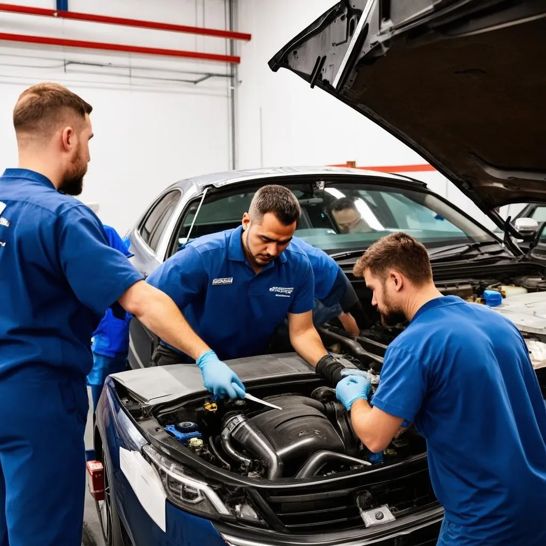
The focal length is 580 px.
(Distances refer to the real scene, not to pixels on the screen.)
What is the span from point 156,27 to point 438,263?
794 cm

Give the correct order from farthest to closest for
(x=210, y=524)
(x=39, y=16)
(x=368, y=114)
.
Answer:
1. (x=39, y=16)
2. (x=368, y=114)
3. (x=210, y=524)

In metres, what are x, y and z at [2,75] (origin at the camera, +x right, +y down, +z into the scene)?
(-4.09, -2.98, 8.78)

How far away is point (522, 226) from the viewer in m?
3.49

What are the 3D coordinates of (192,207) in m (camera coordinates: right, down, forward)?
(-0.48, -0.39, 3.46)

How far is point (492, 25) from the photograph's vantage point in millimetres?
1365

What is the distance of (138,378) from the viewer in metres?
2.23

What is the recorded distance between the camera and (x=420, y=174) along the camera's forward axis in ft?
21.0

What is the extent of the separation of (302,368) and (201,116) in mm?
8611

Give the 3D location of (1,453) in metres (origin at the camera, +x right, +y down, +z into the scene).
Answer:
(-0.79, 0.53, 1.69)

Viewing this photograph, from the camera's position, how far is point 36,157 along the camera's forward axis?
1.77m

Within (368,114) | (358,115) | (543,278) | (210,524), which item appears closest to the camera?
(210,524)

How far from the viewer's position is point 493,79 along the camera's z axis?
1696 mm

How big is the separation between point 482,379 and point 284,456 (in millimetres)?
715

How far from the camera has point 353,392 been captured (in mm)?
1777

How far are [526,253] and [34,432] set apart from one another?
2955 mm

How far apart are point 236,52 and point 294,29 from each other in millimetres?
2256

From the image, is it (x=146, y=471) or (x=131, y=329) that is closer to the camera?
(x=146, y=471)

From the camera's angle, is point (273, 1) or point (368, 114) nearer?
point (368, 114)

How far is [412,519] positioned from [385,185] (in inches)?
99.6

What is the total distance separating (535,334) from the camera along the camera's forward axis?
7.97 feet

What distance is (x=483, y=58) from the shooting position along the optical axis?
1591 millimetres

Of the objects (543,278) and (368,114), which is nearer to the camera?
(368,114)
